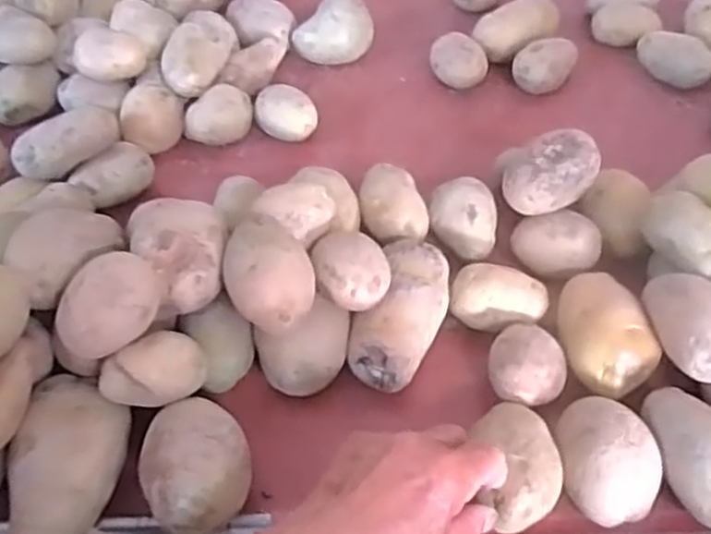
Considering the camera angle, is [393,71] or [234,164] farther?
[393,71]

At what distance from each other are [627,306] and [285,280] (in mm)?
225

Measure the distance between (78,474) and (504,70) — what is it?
1.753ft

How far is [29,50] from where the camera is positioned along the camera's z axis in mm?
651

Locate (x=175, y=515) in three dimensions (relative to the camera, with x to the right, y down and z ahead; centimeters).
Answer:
(-9.5, 13.1, 38.3)

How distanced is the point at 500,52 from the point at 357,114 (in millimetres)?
156

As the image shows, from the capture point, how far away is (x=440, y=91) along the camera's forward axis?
0.708 metres

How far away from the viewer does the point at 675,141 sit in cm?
68.8

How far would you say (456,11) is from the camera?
0.793 m

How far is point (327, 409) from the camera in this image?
1.632 ft

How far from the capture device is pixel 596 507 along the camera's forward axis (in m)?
0.420

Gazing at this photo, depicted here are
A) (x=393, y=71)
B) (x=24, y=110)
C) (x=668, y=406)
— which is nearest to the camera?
(x=668, y=406)

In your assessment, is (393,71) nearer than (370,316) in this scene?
No

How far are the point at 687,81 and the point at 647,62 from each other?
0.048 meters

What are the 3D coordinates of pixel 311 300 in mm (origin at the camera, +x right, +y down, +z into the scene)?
(-28, 21, 458)

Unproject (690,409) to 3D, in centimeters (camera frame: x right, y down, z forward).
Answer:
(20.3, 8.6, 43.8)

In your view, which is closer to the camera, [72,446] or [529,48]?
[72,446]

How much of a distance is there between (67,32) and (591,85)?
0.510 meters

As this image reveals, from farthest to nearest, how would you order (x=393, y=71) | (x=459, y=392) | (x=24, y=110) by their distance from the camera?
(x=393, y=71)
(x=24, y=110)
(x=459, y=392)

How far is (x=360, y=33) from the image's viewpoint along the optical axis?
2.293ft

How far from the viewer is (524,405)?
0.460 meters

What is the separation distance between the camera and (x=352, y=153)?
25.78 inches

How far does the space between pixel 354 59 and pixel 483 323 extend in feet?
1.082
